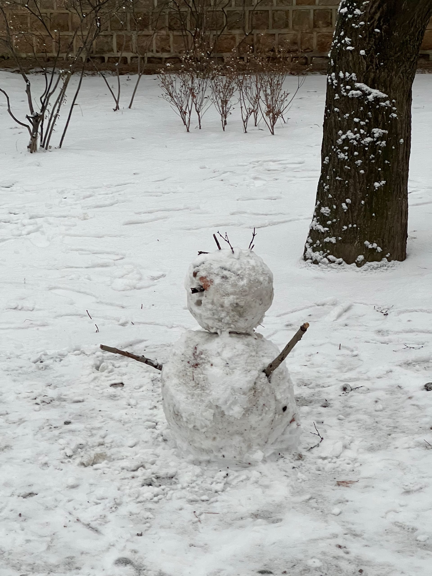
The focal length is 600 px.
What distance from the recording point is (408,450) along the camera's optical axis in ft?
7.58

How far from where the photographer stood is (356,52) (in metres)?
3.96

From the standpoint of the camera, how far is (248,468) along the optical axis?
2.23 m

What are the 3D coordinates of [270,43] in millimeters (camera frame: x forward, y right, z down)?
(11242, 1033, -4608)

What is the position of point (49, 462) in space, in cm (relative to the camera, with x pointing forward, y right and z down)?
(227, -63, 67)

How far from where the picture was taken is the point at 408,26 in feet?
12.6

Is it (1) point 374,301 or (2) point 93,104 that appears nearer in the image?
(1) point 374,301

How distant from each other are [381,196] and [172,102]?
6076 millimetres

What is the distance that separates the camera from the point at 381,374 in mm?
2908

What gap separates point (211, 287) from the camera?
86.1 inches

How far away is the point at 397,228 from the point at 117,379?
2.38 metres

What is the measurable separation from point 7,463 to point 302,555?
3.77 feet

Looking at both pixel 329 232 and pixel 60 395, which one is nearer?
pixel 60 395

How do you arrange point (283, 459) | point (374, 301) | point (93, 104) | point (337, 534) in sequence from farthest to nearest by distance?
point (93, 104) > point (374, 301) > point (283, 459) > point (337, 534)

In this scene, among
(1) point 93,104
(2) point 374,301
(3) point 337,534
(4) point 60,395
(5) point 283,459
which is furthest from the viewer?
(1) point 93,104

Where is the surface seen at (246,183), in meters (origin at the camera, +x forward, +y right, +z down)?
(6.30, 0.33, -1.11)

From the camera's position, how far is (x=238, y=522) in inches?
77.6

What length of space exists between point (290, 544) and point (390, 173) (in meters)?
2.90

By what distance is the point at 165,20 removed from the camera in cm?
1124

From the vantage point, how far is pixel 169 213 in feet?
18.4

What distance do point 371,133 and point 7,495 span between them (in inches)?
125

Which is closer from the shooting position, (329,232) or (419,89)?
(329,232)

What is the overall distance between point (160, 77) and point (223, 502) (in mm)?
9050
